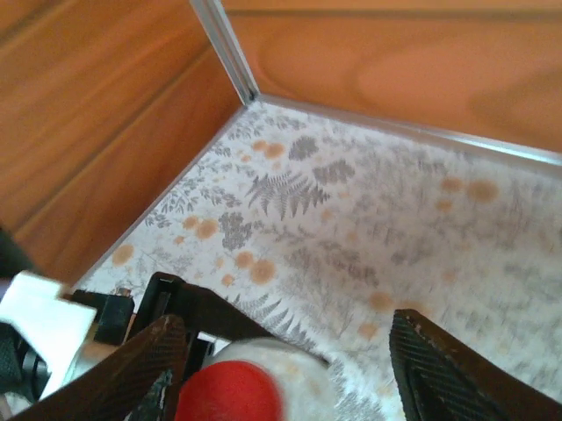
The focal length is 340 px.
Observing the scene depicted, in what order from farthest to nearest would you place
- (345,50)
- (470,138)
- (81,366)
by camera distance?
(345,50) > (470,138) > (81,366)

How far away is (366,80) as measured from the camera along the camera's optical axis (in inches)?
23.35

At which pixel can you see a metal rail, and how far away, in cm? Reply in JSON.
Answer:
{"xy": [224, 44], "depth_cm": 72.5}

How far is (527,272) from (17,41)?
74.7 centimetres

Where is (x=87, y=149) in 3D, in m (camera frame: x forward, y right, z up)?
(0.613, -0.352, 0.116)

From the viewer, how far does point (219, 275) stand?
535mm

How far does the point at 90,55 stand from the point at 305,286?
51.6 cm

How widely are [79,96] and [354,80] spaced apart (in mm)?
476

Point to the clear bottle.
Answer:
(303, 368)

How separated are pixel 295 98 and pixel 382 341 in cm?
54.5

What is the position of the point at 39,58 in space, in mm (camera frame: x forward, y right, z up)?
(516, -370, 237)

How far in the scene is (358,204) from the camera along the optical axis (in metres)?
0.524

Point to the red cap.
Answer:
[230, 395]

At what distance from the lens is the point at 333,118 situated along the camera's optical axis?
0.657m

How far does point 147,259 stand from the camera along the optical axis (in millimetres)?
607

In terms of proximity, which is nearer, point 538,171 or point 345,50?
point 538,171

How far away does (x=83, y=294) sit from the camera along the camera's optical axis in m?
0.123

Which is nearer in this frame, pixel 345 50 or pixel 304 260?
pixel 304 260

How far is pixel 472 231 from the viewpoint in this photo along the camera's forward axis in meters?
0.442

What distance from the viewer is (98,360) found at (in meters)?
0.109
